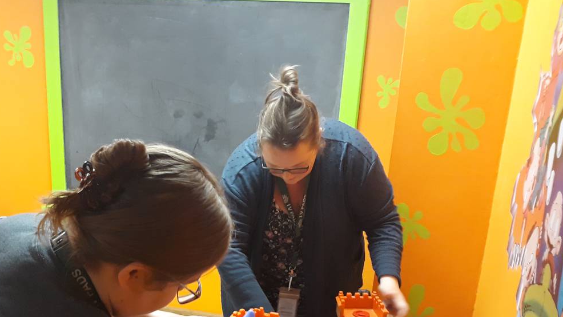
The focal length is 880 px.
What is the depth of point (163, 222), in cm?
135.6
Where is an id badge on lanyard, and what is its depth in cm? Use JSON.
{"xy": [288, 290], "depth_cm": 231.3}
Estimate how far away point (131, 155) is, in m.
1.361
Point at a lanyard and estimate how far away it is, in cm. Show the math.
Location: (296, 225)
Edges: (289, 288), (306, 176)
Size in pixels = √((306 - 289)² + (288 - 176)²) = 113 px
True size ≈ 28.9 cm
Depth = focal length × true size / size in pixels = 880 × 28.9 / 113 = 225.1 cm
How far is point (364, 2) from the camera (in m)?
3.324
